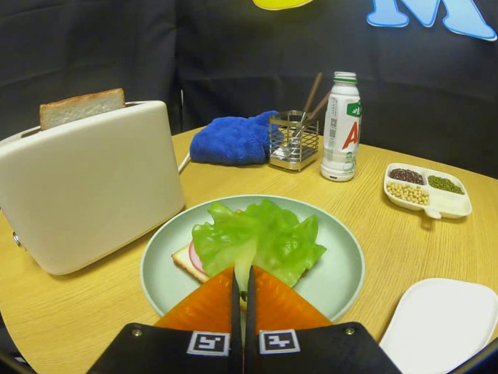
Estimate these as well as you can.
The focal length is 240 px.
Which way, up or down in the image, would the blue cloth @ x=230, y=142 have to slide to end up at the green plate @ x=329, y=283? down
Horizontal direction for moving the blue cloth @ x=230, y=142 to the green plate @ x=329, y=283? (left/right) right
To be placed on the green plate @ x=329, y=283, does the white toaster have to go down or up in the frame? down
To get the blue cloth @ x=230, y=142 over to the bread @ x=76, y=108, would it have to go right or left in the image? left
In image coordinates, is the blue cloth @ x=230, y=142 located right or left of the white toaster? right
